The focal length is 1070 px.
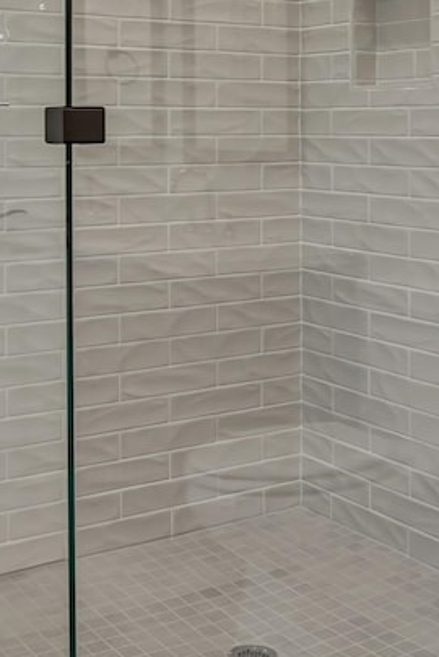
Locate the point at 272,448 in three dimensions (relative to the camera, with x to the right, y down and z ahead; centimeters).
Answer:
(9, 21, 198)

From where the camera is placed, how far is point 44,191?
1.51 metres

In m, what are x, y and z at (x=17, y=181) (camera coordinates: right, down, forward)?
(-0.30, -0.22, 1.59)

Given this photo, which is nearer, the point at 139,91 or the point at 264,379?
the point at 139,91

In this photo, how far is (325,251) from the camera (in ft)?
6.61

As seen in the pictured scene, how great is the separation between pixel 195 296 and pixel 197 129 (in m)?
0.30

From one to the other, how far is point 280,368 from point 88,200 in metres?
0.62

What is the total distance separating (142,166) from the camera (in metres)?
1.64

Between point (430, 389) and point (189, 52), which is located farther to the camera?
point (430, 389)

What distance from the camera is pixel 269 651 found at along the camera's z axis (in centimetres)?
192

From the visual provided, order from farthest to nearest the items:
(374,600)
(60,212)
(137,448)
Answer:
(374,600), (137,448), (60,212)

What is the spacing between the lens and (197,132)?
5.71ft

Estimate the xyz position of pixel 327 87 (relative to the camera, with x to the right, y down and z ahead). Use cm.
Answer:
(20, -44, 191)

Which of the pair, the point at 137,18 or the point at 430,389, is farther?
the point at 430,389

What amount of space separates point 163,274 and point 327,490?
56 centimetres

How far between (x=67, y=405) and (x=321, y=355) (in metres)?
0.68

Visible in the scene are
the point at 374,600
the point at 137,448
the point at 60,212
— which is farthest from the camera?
the point at 374,600

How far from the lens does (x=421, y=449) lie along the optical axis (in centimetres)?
215

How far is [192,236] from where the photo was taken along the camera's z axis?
182 cm

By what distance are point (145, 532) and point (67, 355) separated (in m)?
0.46

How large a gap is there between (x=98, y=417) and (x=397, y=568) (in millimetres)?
799

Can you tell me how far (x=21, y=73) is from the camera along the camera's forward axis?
1539mm

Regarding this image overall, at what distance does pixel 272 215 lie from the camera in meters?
1.91
